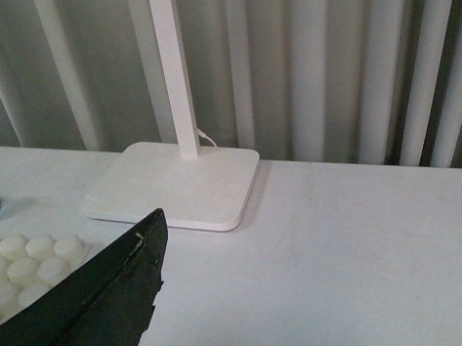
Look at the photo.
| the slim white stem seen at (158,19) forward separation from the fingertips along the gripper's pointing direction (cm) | 37.0 |
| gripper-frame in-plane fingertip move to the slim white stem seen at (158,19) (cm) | 15.5 left, then 4.0 down |
